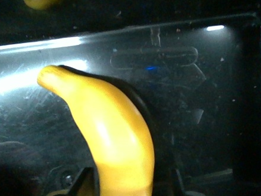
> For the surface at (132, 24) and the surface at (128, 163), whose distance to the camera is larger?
surface at (132, 24)
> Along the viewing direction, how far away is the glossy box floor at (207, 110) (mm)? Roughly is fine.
159
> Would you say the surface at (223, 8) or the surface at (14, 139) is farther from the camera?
surface at (14, 139)
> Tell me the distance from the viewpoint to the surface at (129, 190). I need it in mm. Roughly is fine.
132
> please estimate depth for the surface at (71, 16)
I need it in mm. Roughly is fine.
118
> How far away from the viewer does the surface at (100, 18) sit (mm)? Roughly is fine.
129
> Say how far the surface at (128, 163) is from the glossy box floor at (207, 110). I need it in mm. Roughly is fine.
69
